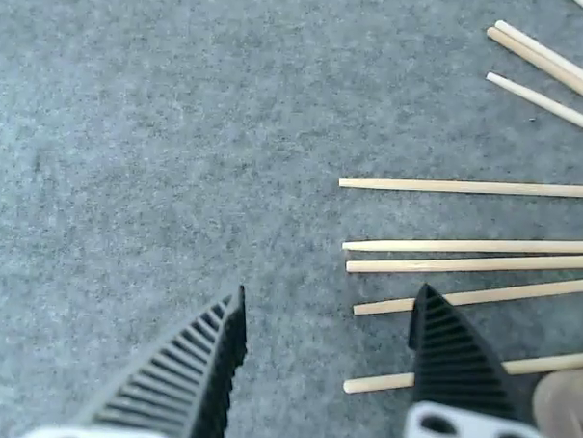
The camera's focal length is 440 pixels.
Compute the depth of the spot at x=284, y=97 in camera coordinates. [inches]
approx. 8.6 in

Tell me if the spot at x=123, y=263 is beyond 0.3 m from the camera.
no

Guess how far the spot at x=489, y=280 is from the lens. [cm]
approx. 19.1 cm

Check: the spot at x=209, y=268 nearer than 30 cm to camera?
yes

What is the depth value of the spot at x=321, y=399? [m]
approx. 0.175 m

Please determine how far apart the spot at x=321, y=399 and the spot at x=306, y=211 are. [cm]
approx. 7.9 cm

